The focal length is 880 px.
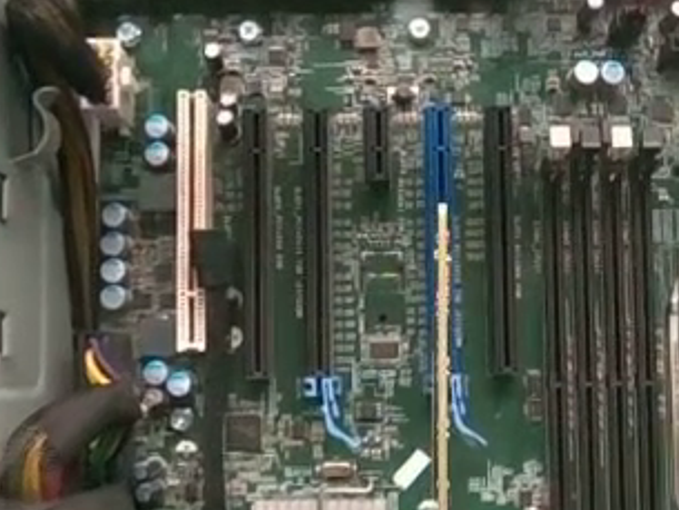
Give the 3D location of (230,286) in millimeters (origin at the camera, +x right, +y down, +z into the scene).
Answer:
(-36, 11, 294)

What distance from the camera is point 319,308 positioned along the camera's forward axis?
11.41 inches

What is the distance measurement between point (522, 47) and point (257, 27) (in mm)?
92

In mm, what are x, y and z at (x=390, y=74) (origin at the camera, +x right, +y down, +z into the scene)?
(18, -62, 309)

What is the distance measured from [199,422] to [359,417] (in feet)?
0.177

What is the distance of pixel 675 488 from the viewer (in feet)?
0.928

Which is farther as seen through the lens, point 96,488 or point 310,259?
point 310,259

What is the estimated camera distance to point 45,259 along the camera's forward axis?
27.8cm

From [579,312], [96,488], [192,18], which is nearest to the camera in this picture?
[96,488]

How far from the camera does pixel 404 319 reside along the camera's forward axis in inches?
11.68

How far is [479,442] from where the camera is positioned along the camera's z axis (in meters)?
0.287

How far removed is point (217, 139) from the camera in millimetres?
307

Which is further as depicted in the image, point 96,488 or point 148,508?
point 148,508

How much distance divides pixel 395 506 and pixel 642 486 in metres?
0.083

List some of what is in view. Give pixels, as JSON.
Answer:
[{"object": "ram", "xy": [441, 413]}]

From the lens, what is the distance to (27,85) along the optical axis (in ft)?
0.885

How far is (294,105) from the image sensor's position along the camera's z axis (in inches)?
12.15

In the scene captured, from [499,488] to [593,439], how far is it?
0.035 metres
